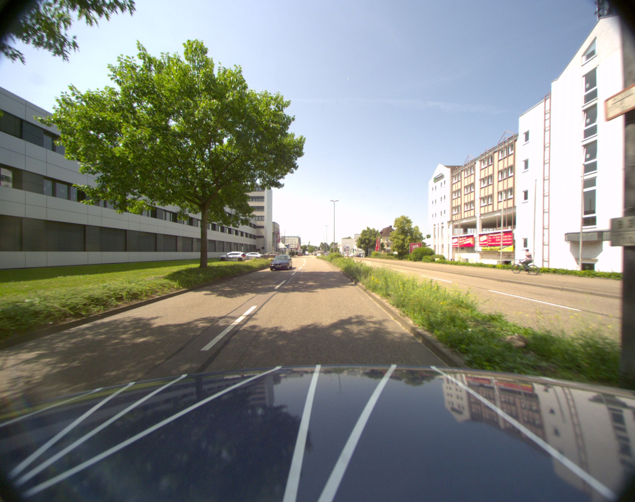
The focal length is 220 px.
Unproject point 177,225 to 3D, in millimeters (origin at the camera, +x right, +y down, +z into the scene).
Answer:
(-19240, -3820, 30352)

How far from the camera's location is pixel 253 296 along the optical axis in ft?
28.7

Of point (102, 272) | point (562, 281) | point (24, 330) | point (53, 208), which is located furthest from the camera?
point (53, 208)

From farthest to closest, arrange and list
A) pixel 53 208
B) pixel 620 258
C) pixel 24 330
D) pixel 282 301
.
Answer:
pixel 53 208
pixel 282 301
pixel 24 330
pixel 620 258

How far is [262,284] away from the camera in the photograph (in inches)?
474

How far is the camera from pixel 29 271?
1363cm

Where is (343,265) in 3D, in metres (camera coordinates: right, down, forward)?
(2.14, 1.04, 19.53)

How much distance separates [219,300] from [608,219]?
1069 inches

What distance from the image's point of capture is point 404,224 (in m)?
45.1

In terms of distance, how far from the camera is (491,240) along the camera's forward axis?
1271 inches

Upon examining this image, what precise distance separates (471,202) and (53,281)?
47080 mm

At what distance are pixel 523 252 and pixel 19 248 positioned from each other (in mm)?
42299

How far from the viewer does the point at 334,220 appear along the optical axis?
37.6 m

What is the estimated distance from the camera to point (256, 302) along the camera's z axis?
7.63 m

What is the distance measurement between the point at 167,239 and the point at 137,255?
5656mm

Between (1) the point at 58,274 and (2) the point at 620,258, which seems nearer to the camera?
(2) the point at 620,258

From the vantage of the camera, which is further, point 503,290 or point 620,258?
point 503,290

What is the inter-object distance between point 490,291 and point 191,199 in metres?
18.0

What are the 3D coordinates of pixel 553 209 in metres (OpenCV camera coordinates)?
(21.83, -4.09, 20.79)

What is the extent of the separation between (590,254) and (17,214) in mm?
41216

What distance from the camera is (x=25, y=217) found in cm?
1457

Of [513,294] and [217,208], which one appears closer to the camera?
[513,294]

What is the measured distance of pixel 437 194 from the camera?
46.5 meters
